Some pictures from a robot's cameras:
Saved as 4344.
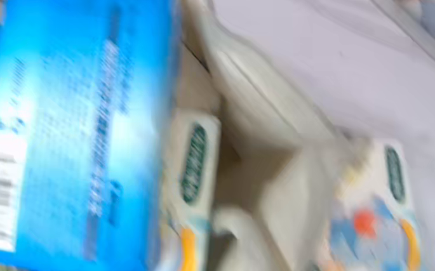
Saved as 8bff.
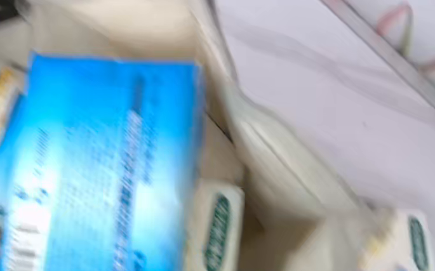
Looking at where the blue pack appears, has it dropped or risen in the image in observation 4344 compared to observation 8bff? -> risen
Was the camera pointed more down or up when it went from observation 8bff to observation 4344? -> down
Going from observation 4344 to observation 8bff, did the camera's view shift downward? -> no
